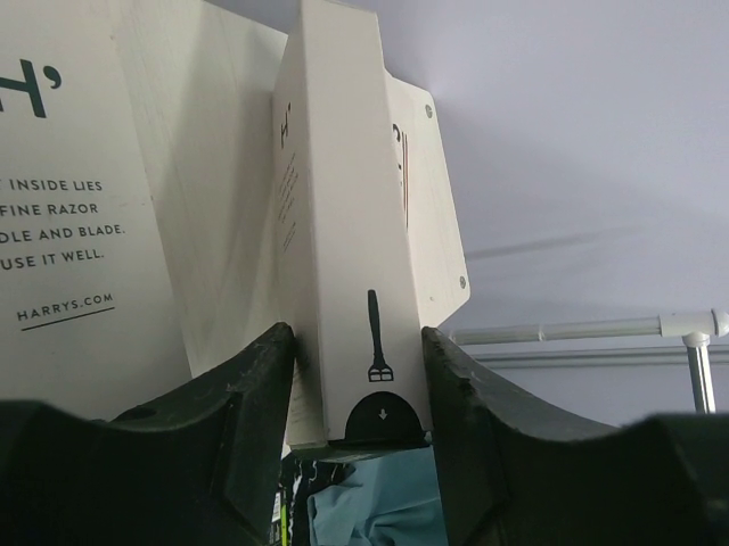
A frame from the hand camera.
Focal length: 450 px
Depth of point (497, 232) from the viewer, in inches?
23.9
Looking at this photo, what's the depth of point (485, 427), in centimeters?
7.8
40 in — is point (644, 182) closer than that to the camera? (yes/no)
Yes
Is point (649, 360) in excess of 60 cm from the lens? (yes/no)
Yes
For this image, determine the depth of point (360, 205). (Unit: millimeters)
155
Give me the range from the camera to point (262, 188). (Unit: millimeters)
202
